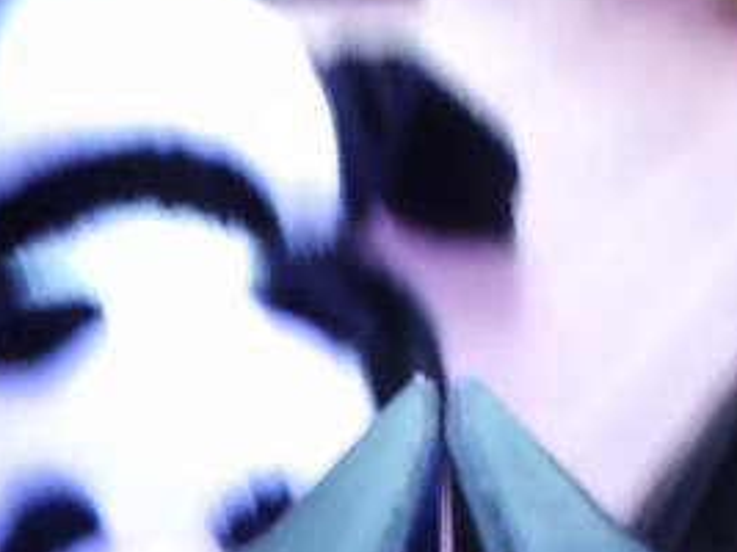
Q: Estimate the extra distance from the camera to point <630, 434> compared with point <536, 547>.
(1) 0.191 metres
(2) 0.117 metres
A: 1
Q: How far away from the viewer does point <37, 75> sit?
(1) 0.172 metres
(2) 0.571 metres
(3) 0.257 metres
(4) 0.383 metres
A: 3
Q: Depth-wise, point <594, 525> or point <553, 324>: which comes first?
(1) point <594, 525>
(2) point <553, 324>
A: 1
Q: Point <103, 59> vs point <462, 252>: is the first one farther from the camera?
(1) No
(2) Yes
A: 1
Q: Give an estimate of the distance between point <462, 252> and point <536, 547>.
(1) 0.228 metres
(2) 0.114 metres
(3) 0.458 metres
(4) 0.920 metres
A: 1
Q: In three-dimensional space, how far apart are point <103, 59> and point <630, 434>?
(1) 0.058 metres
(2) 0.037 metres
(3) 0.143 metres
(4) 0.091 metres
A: 3
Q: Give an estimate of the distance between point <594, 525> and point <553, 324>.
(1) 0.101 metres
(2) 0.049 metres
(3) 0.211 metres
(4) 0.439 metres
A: 3
